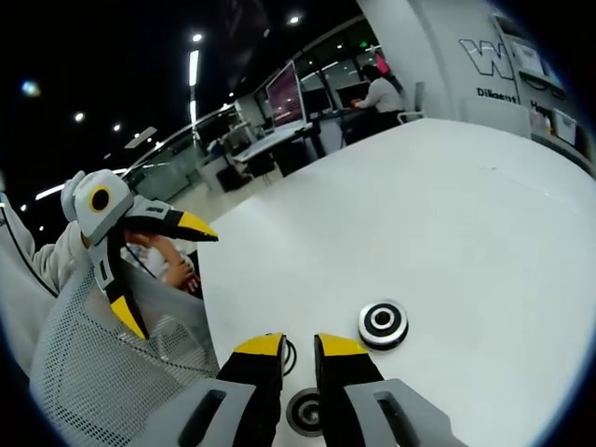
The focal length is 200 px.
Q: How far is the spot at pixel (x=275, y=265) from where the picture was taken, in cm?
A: That's 27.1 centimetres.
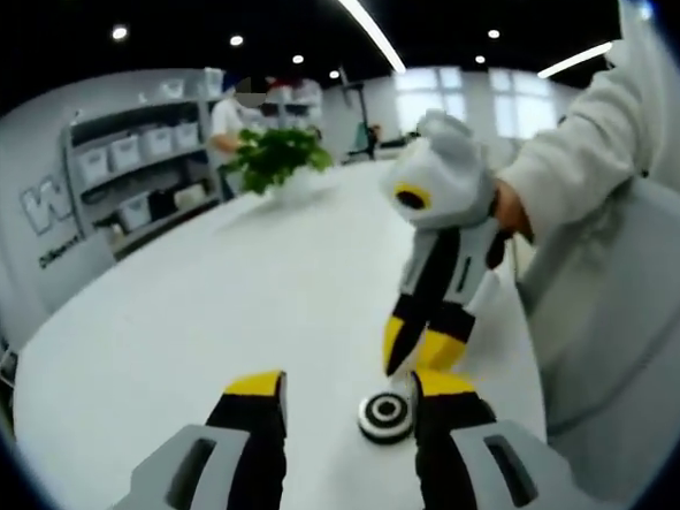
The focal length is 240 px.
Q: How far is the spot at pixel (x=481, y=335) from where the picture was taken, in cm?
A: That's 20.7 centimetres.
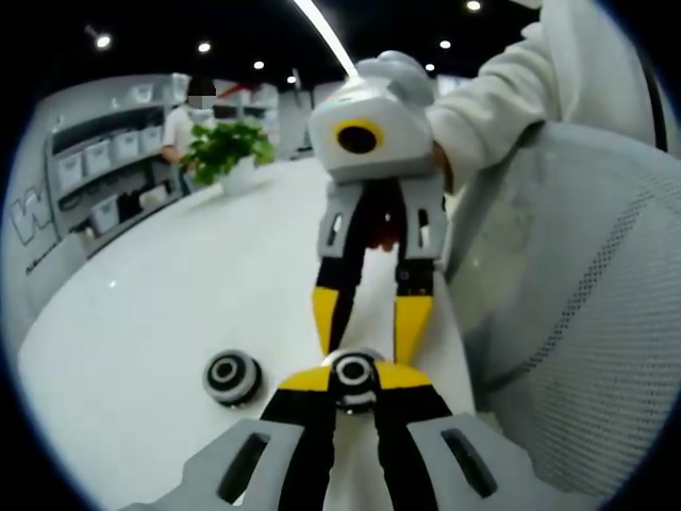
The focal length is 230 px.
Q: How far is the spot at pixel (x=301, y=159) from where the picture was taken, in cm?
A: That's 169.9 centimetres.
